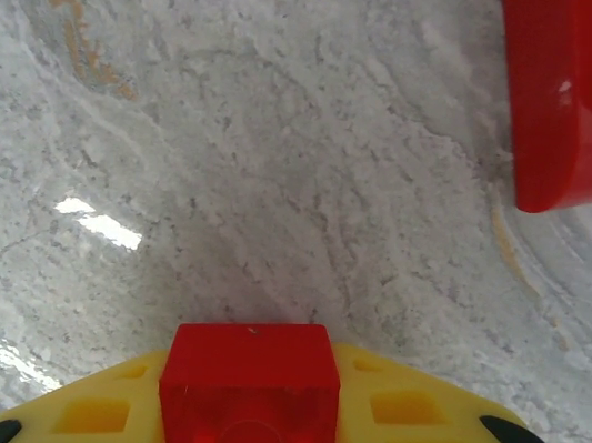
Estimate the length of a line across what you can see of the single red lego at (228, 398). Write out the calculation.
Physical size ~ 2.8 cm
Opposite edges: (160, 398), (338, 398)
Apparent size = 338 - 160 = 178 px
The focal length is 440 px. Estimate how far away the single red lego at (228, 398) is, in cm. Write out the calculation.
Depth = focal length * physical size / apparent size = 440 * 2.8 / 178 = 6.9 cm
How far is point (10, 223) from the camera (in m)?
0.095
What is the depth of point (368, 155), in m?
0.086
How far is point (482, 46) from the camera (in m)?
0.080
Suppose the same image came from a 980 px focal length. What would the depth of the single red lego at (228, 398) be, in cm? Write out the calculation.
Depth = focal length * physical size / apparent size = 980 * 2.8 / 178 = 15.4 cm
